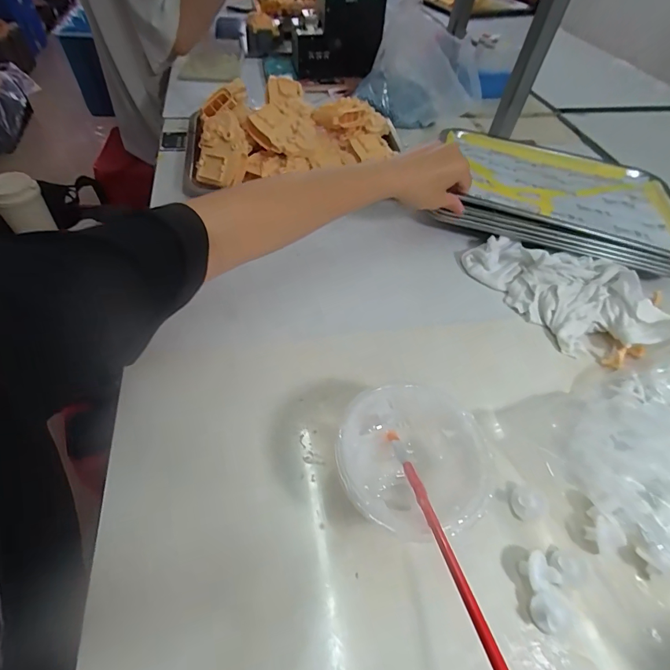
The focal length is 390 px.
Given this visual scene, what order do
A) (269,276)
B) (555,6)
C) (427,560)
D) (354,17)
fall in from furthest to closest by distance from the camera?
(354,17)
(555,6)
(269,276)
(427,560)

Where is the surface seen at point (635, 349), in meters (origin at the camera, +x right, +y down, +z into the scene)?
(0.322, 0.015, 0.428)

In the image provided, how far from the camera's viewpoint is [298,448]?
0.34 m

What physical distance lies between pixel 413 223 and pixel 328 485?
1.226ft

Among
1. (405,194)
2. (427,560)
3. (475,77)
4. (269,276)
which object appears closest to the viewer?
(427,560)

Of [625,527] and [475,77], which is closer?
[625,527]

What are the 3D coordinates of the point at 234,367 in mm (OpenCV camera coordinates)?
(-99, 31, 379)

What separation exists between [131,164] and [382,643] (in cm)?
111.2

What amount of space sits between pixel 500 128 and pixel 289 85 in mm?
381

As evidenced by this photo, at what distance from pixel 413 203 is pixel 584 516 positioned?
1.134 ft

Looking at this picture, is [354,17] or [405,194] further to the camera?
[354,17]

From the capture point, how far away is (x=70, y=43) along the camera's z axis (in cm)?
112.1

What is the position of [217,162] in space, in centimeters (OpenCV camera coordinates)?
(-16.5, -24.2, 53.5)

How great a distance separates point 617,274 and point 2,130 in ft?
8.29

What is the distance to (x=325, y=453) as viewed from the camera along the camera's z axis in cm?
34.0

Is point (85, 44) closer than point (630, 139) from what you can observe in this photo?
No

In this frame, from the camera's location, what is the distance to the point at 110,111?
1.28m

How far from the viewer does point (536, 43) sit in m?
0.60

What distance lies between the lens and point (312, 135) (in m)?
0.57

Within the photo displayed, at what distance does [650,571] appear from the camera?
307mm

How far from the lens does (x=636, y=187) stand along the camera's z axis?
62.5 centimetres

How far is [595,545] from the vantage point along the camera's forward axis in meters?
0.32

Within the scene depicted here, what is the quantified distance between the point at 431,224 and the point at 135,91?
871 mm
